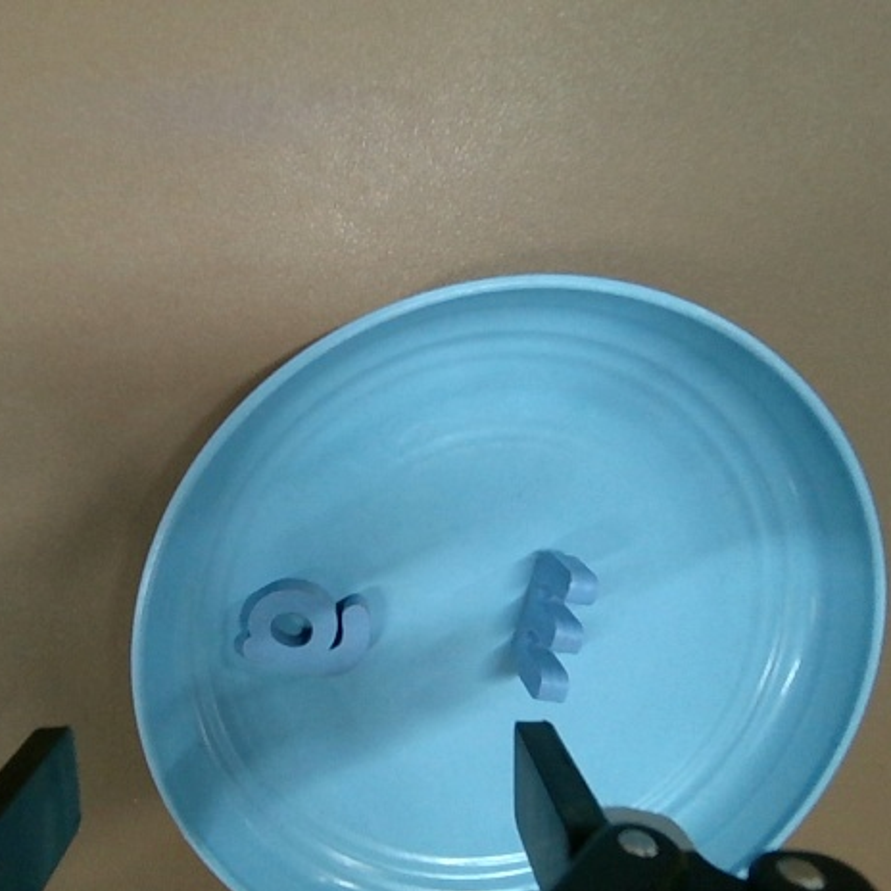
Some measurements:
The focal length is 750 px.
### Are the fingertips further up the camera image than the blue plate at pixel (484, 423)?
No.

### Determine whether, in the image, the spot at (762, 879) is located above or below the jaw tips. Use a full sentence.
In the image, the spot at (762, 879) is below the jaw tips.

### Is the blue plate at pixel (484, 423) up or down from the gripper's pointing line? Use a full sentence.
In the gripper's own frame, pointing straight at the blue plate at pixel (484, 423) requires the gripper to move up.

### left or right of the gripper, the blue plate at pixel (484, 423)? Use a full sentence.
The blue plate at pixel (484, 423) is positioned to the gripper's right.

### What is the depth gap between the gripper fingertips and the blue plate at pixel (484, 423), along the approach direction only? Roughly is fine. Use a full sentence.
Counting only the direction the gripper points, the blue plate at pixel (484, 423) is ahead of the jaw tips by 4 cm.

